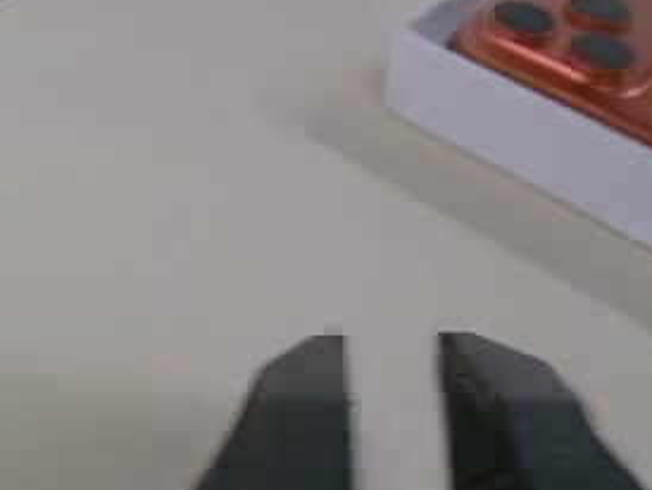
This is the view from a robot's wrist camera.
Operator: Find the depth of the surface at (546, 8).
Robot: about 21.6 cm
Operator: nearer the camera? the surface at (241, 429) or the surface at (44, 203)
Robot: the surface at (241, 429)
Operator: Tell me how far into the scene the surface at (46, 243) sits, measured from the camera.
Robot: about 17.9 cm
